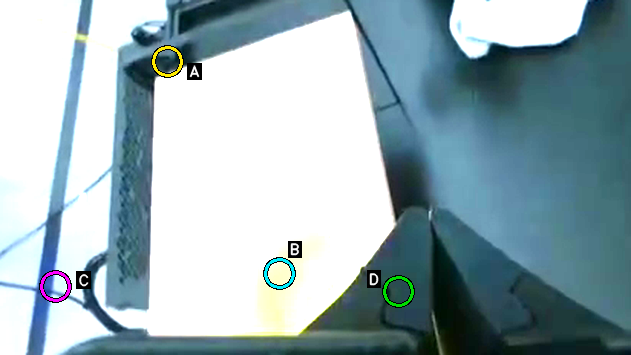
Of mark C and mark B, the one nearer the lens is mark B.
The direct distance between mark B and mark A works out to 443 mm.
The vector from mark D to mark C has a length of 1942 mm.
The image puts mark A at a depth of 678 mm.
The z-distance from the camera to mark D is 68 mm.
